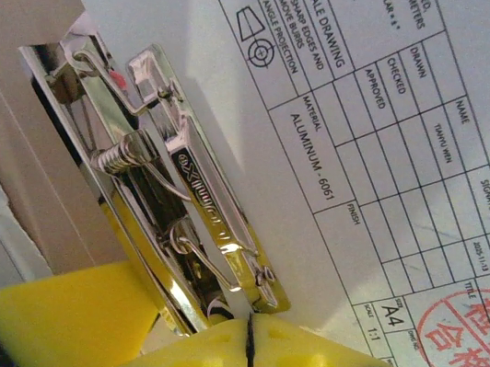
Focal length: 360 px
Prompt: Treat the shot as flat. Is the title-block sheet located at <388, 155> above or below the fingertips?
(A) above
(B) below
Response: (A)

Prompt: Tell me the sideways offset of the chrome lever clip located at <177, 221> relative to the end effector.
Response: left by 1.8 cm

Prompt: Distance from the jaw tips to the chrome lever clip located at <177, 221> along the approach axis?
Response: 0.7 cm

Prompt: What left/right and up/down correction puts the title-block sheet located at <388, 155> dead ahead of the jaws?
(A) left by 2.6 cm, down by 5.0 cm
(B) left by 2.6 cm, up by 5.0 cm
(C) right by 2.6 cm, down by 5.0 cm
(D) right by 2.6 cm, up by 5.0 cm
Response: (D)

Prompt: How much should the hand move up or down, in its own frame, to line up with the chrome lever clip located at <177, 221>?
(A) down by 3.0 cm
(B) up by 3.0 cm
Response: (B)

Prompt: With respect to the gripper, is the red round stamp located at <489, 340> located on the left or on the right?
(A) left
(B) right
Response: (B)

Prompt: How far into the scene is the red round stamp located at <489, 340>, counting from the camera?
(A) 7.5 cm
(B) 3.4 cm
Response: (A)

